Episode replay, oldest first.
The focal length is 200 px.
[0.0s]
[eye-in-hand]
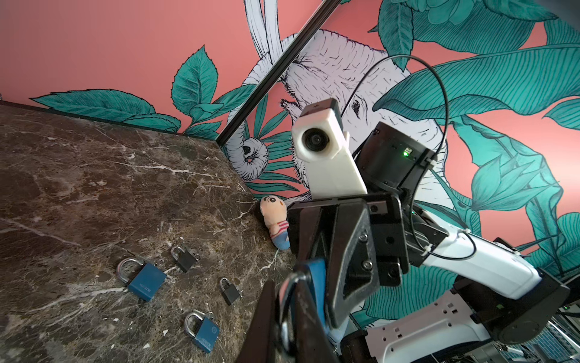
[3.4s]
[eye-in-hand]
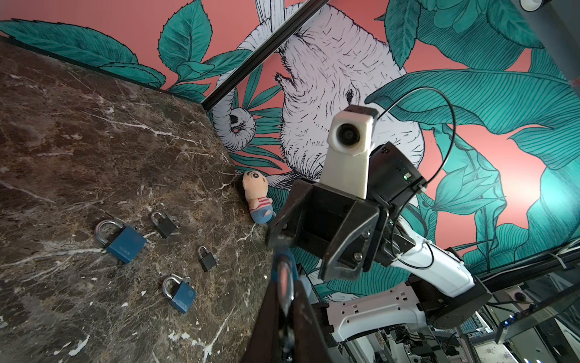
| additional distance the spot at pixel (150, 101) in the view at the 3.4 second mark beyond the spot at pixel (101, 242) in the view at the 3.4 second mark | 25.0 cm |
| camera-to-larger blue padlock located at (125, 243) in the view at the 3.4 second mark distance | 32.5 cm |
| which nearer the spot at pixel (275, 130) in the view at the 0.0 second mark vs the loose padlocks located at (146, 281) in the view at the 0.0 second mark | the loose padlocks located at (146, 281) in the view at the 0.0 second mark |
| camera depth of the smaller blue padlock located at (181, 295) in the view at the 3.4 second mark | 36.0 cm |
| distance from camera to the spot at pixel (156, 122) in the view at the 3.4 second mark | 53.9 cm |
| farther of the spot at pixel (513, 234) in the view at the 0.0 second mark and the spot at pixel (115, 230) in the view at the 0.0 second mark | the spot at pixel (513, 234) in the view at the 0.0 second mark |
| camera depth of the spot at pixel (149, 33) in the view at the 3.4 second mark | 50.2 cm |
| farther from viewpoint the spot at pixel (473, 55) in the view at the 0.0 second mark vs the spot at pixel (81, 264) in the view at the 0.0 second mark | the spot at pixel (473, 55) in the view at the 0.0 second mark |
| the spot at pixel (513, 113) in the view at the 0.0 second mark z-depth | 54.4 cm |
